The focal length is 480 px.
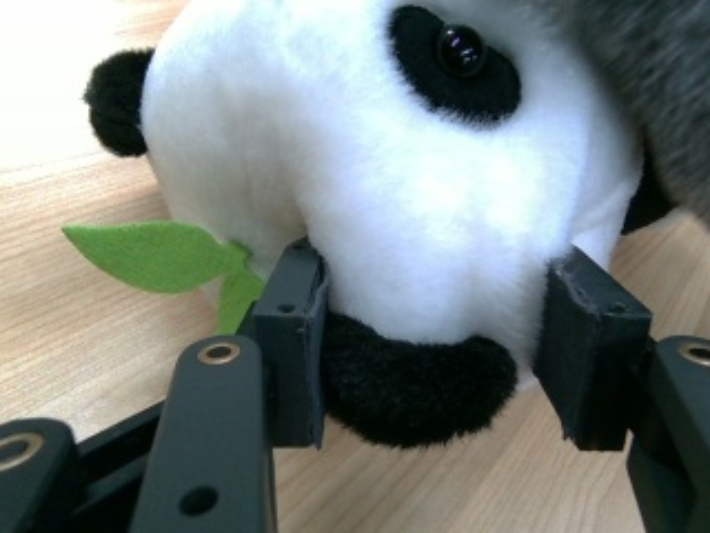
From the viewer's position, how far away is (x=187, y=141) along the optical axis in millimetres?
101

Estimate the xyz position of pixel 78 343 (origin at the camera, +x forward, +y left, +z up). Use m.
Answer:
(0.138, 0.077, -0.021)

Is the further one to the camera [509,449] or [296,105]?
[509,449]

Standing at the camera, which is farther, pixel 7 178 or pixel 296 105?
pixel 7 178

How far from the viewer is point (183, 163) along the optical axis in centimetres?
10.5

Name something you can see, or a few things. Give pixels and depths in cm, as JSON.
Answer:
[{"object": "panda", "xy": [398, 223], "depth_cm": 8.3}, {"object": "green felt leaf", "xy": [158, 254], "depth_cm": 10.9}, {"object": "black paw", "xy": [413, 385], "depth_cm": 8.3}]

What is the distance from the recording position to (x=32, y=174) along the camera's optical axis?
164 mm

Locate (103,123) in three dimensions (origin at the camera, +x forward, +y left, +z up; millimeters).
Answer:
(116, 59, 34)

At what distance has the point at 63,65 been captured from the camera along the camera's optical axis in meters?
0.195

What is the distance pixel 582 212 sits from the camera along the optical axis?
0.090 meters

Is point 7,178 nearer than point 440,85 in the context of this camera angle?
No

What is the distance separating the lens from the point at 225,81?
3.49 inches

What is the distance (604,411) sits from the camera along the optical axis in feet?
0.249

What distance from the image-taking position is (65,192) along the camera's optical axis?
0.537 feet

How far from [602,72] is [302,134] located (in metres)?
0.061

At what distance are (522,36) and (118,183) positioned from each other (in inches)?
5.62

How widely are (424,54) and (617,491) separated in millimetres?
148
